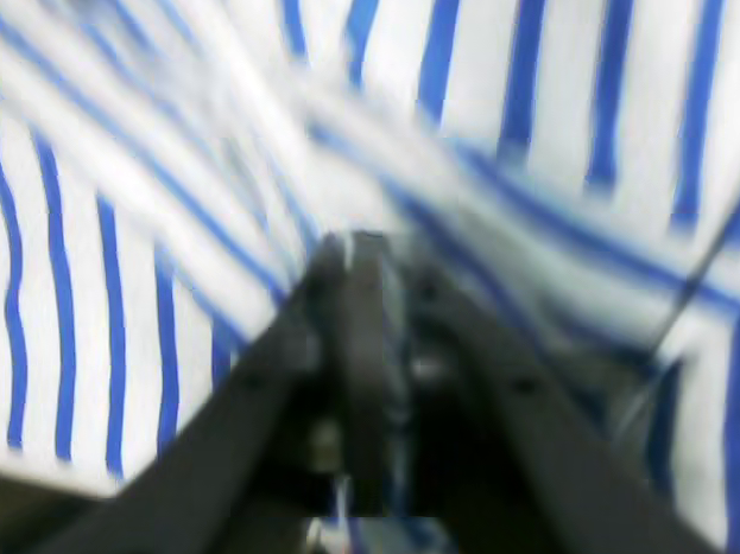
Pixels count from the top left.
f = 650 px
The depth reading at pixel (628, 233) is 0.143 m.
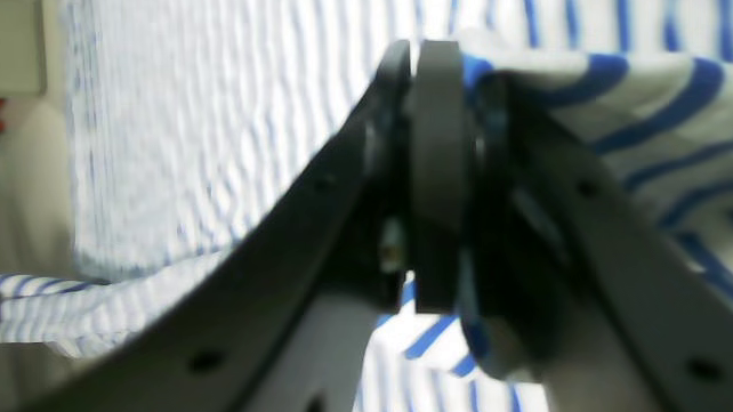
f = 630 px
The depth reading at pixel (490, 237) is 0.093 m.
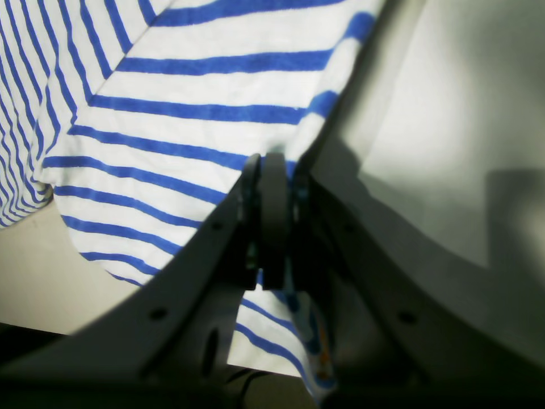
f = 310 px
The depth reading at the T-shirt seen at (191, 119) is 0.133 m.
